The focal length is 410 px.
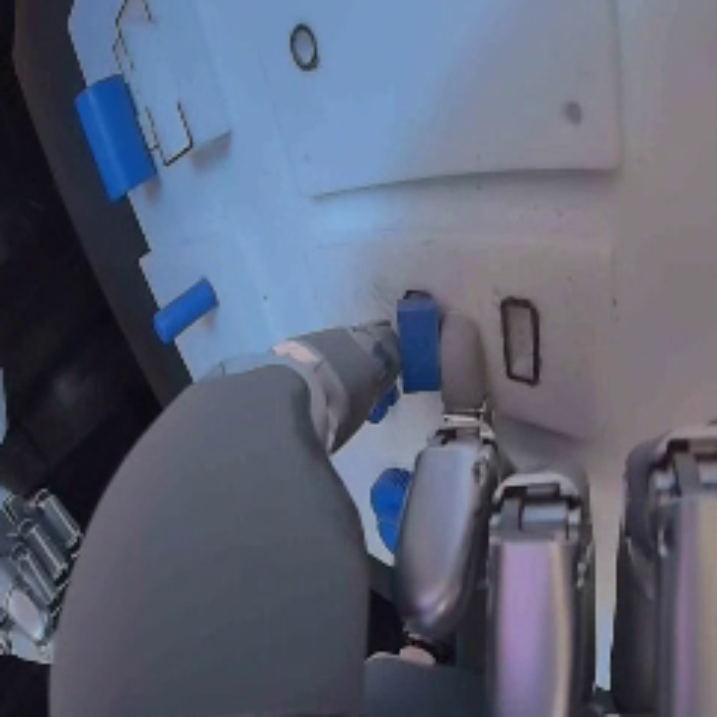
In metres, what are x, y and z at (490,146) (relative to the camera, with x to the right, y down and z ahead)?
(0.033, -0.044, 0.097)

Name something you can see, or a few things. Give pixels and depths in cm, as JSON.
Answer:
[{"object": "small blue peg", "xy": [419, 342], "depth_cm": 13.6}]

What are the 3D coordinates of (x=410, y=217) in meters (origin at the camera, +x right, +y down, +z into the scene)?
(0.017, -0.038, 0.133)

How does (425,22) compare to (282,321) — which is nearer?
(425,22)

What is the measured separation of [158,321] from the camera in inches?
8.36

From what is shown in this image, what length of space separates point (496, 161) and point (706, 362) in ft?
0.237

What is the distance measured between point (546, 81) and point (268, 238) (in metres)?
0.141

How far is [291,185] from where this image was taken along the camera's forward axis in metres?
0.162

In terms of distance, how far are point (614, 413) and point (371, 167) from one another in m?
0.100

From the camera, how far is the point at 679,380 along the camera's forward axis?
0.304 feet

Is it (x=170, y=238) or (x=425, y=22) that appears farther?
(x=170, y=238)

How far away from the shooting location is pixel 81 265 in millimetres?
923

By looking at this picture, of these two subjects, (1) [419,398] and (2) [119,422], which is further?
(2) [119,422]

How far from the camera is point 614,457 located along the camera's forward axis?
0.119 m

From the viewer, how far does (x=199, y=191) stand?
21.3 centimetres

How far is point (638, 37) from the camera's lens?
0.066 metres

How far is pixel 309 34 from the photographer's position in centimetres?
11.6

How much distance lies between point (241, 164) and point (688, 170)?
0.171 m
